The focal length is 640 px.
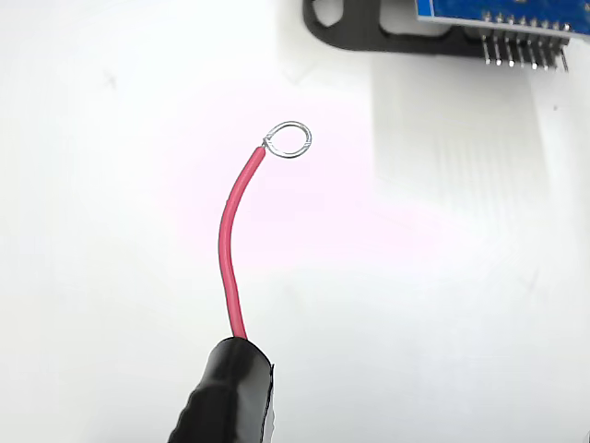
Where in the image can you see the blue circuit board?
(501, 10)

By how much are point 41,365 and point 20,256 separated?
6.1cm

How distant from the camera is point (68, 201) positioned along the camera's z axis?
303 mm

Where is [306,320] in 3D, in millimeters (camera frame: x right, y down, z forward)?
(-2, 41, 268)

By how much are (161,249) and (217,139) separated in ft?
0.214

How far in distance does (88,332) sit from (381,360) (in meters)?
0.130

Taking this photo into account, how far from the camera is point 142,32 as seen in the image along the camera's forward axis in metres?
0.361

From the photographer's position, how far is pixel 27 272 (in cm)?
28.4

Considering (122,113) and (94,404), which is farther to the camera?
(122,113)

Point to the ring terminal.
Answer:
(289, 138)

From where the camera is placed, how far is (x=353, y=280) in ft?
0.906

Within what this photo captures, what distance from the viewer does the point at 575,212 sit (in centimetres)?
28.7

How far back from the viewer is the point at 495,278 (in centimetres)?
27.3

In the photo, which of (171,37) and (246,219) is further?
(171,37)

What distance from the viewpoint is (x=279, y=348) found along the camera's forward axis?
262 mm

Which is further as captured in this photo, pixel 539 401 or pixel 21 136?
pixel 21 136

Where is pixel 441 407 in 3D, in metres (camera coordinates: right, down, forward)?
(0.053, 0.075, 0.246)

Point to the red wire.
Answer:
(225, 241)

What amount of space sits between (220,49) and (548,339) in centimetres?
23.6

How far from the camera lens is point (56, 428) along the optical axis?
24.5 cm
